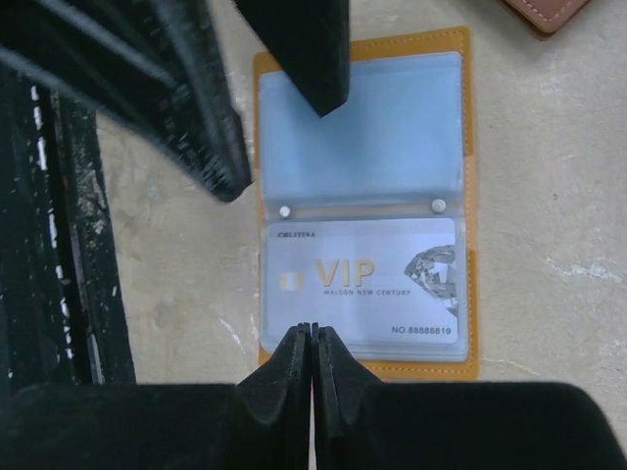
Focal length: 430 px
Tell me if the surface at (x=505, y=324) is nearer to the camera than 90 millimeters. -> No
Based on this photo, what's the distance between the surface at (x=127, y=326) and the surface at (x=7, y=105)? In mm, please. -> Approximately 151 millimeters
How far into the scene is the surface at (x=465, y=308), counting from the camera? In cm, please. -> Approximately 18.1 centimeters
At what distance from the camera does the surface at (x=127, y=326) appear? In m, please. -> Approximately 0.236 meters
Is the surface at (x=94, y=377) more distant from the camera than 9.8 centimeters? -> Yes
